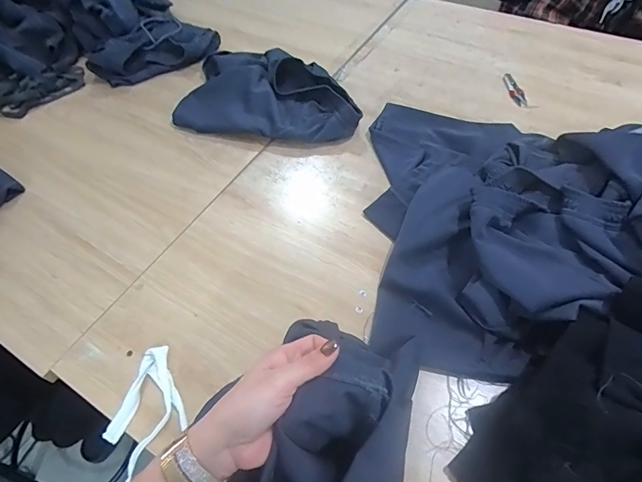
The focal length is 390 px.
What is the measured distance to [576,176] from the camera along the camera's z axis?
561 millimetres

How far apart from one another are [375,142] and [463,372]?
1.431 feet

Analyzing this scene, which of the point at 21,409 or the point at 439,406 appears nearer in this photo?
the point at 439,406

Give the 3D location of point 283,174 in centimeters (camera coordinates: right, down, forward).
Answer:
(-6.9, -12.1, 71.3)

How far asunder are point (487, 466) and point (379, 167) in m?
0.480

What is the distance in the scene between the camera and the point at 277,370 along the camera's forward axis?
0.310m

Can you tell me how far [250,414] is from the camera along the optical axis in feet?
0.941

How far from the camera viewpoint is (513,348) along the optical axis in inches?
19.75

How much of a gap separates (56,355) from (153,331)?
13.2 centimetres

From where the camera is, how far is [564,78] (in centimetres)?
81.2

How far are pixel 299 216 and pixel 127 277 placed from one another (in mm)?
284

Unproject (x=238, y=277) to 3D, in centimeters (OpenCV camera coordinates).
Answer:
(-12.5, 5.6, 59.5)

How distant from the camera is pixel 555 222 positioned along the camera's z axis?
0.531 meters

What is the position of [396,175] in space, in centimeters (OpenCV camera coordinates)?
(13.0, -11.2, 67.4)

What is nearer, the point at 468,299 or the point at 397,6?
the point at 468,299

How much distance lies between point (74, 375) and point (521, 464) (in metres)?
0.552

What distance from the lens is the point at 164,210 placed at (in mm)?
692

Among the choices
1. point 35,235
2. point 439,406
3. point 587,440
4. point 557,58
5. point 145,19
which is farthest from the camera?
point 145,19

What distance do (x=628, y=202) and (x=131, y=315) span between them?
0.686 m

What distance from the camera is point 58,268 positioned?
625 millimetres

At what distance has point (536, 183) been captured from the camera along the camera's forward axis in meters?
0.567

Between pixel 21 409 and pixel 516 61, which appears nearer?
pixel 21 409

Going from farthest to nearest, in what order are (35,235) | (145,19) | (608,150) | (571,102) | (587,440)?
(145,19), (571,102), (35,235), (608,150), (587,440)
